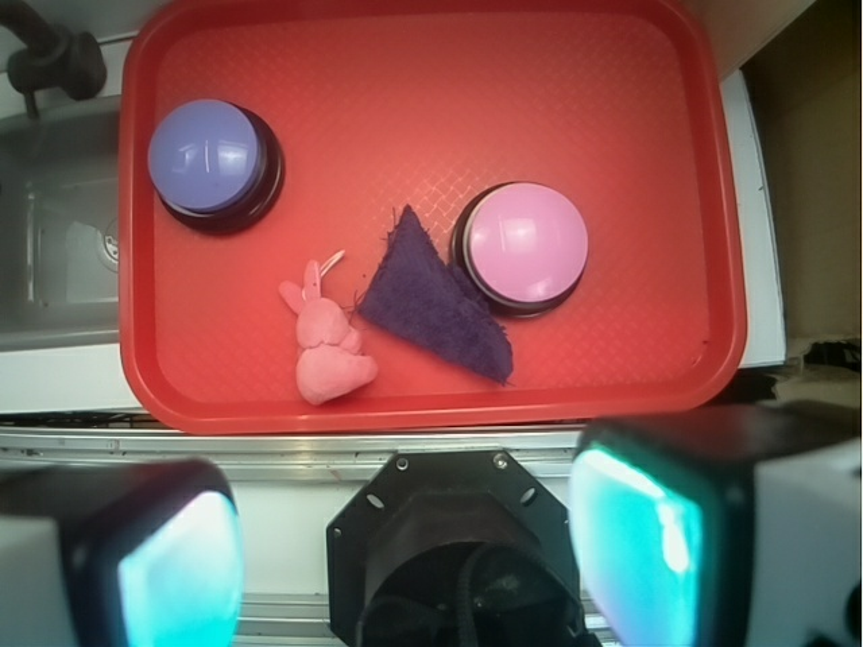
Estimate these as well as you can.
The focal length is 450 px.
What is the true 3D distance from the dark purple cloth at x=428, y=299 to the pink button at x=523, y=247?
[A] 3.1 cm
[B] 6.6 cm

[B] 6.6 cm

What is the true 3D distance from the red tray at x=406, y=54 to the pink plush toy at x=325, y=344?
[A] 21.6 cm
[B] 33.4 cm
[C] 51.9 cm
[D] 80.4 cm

[A] 21.6 cm

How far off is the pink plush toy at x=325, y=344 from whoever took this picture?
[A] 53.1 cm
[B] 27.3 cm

[B] 27.3 cm

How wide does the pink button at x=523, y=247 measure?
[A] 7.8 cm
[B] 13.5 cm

[A] 7.8 cm

